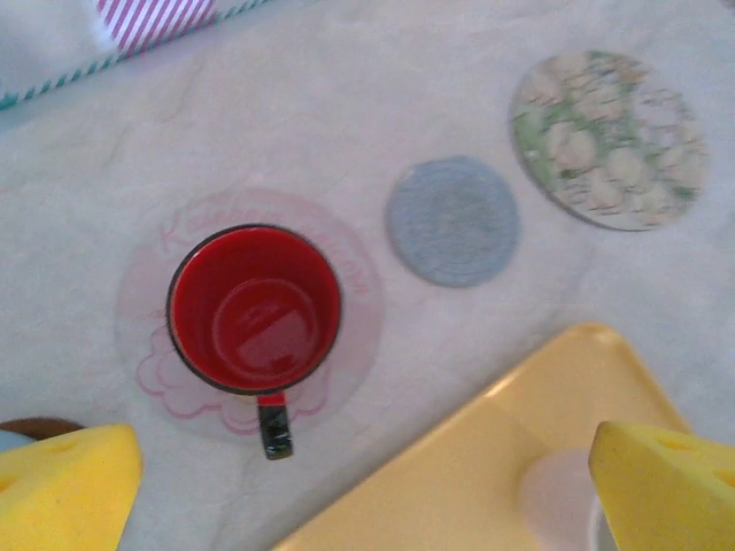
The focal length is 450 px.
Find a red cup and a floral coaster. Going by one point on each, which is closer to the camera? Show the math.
Red cup: pixel (254, 309), depth ≈ 30.7 cm
Floral coaster: pixel (609, 139), depth ≈ 39.2 cm
Depths: 30.7 < 39.2
Answer: red cup
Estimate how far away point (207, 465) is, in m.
0.286
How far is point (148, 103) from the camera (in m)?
0.347
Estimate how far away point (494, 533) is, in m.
0.295
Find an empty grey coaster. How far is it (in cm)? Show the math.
Position in the image: (451, 220)
Opposite edges: (387, 236), (516, 210)
Size in the image = sqrt((516 - 387)^2 + (236 - 210)^2) = 132 px
Real size ≈ 10.8 cm
Depth = focal length * real size / size in the image = 450 * 10.8 / 132 = 36.8 cm
